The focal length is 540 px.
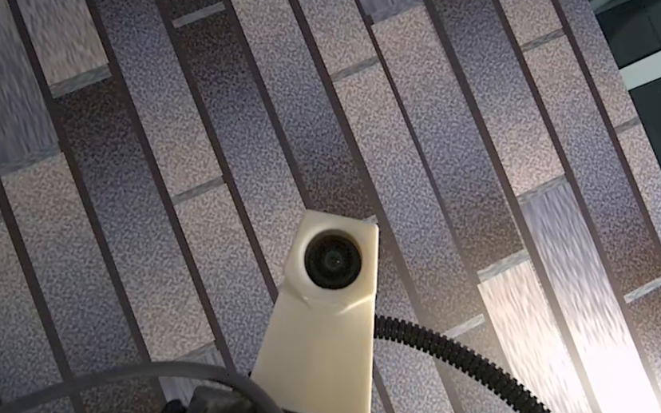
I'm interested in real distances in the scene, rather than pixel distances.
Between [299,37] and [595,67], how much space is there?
418 millimetres

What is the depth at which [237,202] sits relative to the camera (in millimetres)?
685

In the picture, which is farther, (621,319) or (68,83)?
(621,319)

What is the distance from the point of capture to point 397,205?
72.0 cm

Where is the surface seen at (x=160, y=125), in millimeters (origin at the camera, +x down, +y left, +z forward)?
(-99, 220, 675)

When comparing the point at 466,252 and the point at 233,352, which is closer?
the point at 233,352

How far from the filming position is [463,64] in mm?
750

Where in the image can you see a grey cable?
[12,405]

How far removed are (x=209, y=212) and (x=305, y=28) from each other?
0.265 meters

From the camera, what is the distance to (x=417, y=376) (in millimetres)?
711

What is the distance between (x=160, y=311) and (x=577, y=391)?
0.555 metres

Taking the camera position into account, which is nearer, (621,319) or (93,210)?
(93,210)

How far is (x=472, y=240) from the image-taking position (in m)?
0.733

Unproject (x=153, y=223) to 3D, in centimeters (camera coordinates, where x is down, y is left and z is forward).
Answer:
(1.9, 22.5, 66.5)

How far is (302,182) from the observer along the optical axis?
2.301 feet

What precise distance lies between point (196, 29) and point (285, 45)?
119mm

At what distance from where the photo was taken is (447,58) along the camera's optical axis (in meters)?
0.748

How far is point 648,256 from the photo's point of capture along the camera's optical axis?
2.568 feet
